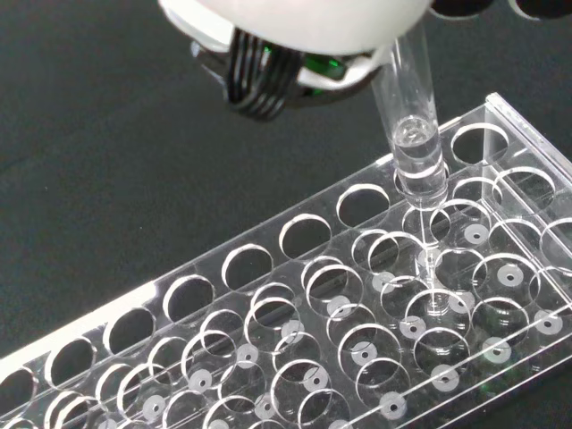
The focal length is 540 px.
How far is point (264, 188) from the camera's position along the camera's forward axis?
305mm

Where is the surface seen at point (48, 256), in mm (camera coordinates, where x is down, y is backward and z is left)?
(24, -318, 139)

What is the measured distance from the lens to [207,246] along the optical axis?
0.966 ft

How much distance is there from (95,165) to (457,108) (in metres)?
0.22

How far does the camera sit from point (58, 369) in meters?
0.27

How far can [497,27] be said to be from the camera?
1.065ft

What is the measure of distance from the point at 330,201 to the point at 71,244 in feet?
0.60

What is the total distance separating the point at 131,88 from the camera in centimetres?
38.1

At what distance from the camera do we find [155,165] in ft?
1.10

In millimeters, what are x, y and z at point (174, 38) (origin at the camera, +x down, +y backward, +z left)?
(-128, -398, 82)

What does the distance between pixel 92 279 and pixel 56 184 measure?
82 mm

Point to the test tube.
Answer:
(413, 134)

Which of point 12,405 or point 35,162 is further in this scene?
point 35,162

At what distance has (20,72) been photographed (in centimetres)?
42.5

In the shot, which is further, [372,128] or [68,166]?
[68,166]

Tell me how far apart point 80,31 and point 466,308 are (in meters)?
0.36

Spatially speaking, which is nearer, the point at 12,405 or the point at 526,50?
the point at 12,405

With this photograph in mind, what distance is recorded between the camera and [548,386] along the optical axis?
21.7cm
